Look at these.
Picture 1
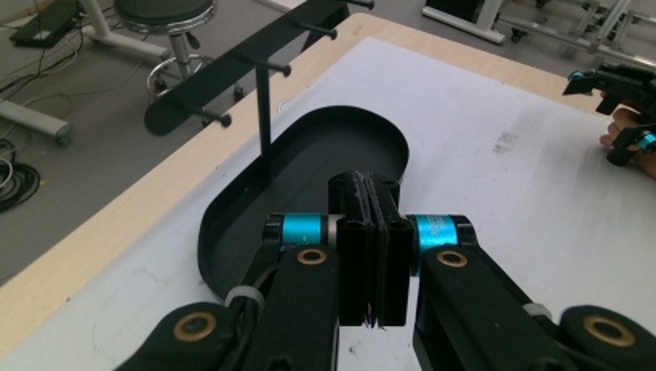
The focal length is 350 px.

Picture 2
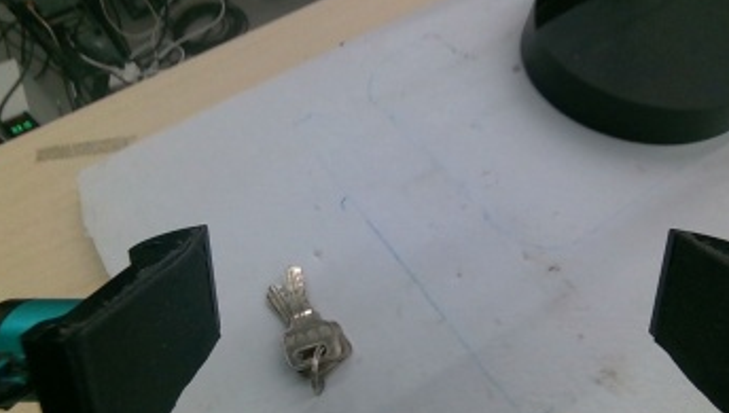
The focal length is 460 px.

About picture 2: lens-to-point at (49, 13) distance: 117.0 cm
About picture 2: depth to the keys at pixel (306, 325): 21.3 cm
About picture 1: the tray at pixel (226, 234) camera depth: 36.9 cm
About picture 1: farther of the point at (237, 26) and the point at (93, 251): the point at (237, 26)
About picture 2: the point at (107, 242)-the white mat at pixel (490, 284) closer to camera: the white mat at pixel (490, 284)
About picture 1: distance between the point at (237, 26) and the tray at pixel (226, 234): 176.8 cm
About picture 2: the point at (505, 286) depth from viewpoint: 22.1 cm
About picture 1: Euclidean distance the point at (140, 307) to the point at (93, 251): 10.5 cm
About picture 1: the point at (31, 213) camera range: 112.8 cm
